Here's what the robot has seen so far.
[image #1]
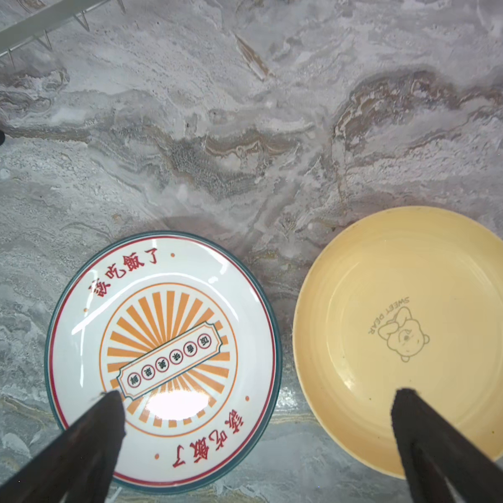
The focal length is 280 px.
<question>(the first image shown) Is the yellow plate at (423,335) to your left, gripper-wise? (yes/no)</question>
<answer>no</answer>
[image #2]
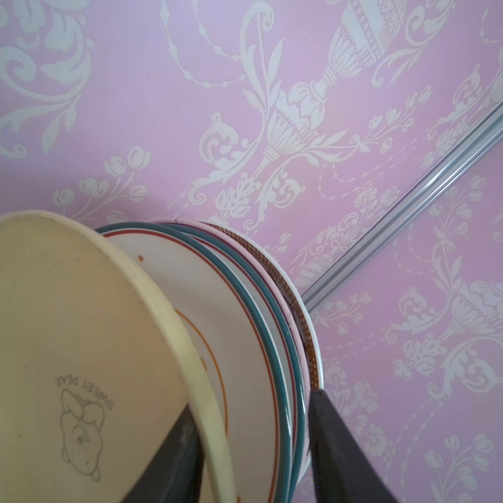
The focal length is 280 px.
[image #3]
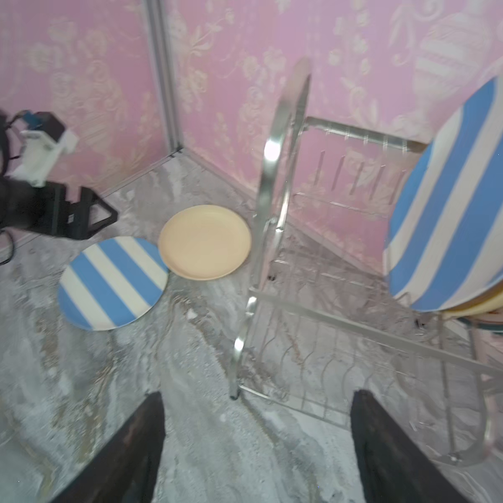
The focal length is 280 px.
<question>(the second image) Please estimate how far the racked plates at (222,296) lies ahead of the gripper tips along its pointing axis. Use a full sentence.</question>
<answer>Ignoring sideways offset, the racked plates at (222,296) are ahead of the fingertips along the approach axis by 61 mm.</answer>
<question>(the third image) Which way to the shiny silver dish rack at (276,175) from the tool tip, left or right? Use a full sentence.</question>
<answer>The lateral correction needed for the shiny silver dish rack at (276,175) is to the right.</answer>
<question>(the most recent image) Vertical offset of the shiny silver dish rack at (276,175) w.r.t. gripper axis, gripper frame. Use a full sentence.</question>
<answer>Aligning the fingers with the shiny silver dish rack at (276,175), as seen in the wrist camera, takes a vertical move of 33 mm up.</answer>
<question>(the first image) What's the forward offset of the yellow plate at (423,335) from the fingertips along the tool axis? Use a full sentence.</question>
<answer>The forward distance from the fingertips along the gripper's pointing direction to the yellow plate at (423,335) is 124 mm.</answer>
